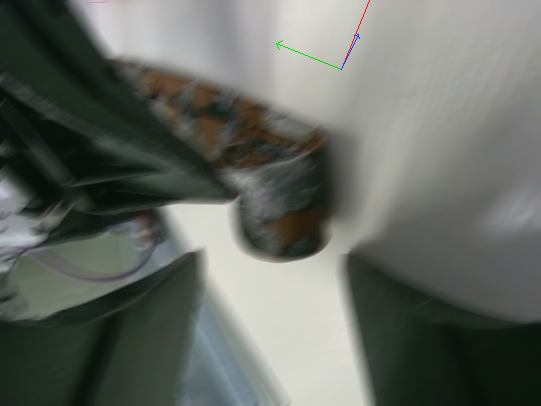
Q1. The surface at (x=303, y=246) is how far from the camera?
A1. approx. 16.5cm

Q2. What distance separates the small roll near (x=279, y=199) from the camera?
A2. approx. 15.5cm

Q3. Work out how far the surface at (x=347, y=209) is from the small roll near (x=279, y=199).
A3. approx. 3.8cm

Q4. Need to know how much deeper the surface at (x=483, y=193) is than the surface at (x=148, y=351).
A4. approx. 2.3cm

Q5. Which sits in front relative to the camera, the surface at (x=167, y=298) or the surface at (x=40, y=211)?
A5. the surface at (x=167, y=298)

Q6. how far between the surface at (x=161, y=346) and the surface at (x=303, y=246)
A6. approx. 8.6cm

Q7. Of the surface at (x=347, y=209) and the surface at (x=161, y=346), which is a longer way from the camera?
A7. the surface at (x=347, y=209)

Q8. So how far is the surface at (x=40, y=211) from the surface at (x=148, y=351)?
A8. approx. 14.0cm

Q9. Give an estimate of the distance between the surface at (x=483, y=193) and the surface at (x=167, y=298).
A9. approx. 10.9cm

